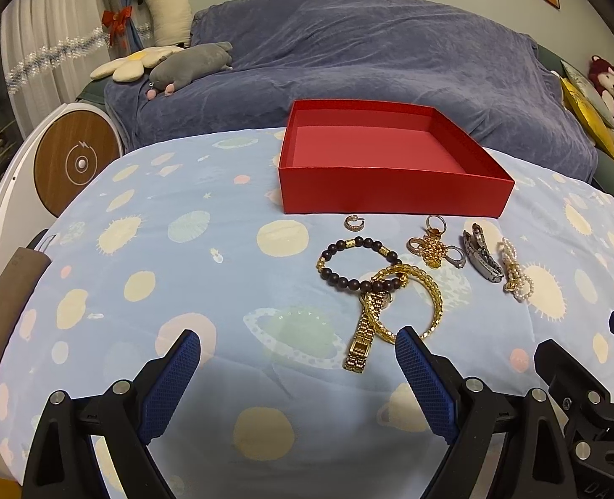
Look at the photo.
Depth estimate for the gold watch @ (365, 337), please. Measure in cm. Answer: around 15.3 cm
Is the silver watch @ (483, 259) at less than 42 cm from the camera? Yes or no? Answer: yes
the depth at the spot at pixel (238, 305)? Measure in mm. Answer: around 178 mm
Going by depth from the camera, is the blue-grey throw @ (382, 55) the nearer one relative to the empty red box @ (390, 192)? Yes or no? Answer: no
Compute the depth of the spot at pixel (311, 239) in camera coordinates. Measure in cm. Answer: around 22.1 cm
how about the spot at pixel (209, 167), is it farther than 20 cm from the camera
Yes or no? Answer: yes
